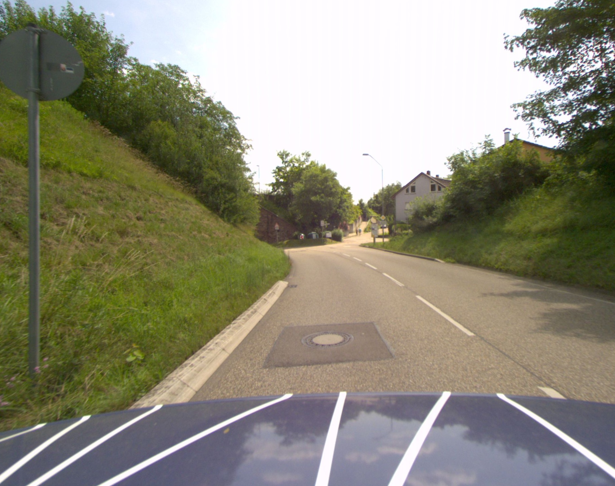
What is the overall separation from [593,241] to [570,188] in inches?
196

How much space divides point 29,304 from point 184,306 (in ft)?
7.39

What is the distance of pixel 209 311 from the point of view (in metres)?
5.57

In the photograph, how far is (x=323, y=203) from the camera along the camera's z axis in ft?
146

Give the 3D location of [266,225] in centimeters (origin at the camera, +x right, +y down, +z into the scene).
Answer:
(-653, -310, 5372)

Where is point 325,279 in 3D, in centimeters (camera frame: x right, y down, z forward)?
(79, 142, 1192)

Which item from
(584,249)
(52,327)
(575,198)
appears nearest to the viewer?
(52,327)

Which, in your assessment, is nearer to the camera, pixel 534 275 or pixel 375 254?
pixel 534 275

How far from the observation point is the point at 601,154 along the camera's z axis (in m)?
7.85

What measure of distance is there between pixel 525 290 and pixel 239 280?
25.0 feet

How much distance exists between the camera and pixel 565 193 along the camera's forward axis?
1132cm

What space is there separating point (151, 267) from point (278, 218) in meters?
47.1

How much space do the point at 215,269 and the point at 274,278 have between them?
2.68 meters

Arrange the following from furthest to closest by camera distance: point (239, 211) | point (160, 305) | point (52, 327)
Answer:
point (239, 211) → point (160, 305) → point (52, 327)

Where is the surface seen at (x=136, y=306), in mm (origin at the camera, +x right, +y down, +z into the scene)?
(-2514, 950, 4960)

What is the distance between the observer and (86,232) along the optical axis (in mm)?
6370

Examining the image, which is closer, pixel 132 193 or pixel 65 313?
pixel 65 313

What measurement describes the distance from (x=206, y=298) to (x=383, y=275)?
25.2 feet

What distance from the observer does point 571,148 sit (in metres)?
9.91

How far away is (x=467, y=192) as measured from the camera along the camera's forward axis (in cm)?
1657

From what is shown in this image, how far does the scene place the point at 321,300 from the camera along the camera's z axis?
319 inches

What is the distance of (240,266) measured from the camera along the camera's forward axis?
1029cm

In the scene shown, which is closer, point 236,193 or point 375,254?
point 236,193
